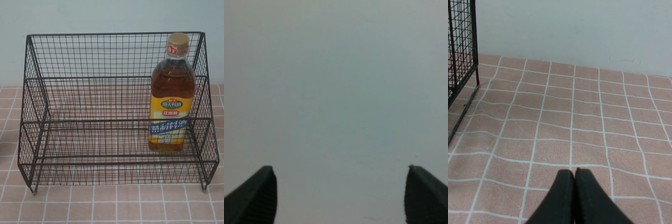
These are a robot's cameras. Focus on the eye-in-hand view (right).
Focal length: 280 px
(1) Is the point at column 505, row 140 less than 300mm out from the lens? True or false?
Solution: False
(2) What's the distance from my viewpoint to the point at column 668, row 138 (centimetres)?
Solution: 42.2cm
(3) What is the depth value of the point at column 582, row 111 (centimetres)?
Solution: 45.5cm
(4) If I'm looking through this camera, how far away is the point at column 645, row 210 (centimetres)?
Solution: 30.9cm
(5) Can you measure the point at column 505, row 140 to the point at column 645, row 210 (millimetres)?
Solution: 193mm
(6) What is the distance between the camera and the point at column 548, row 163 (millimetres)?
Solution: 350mm
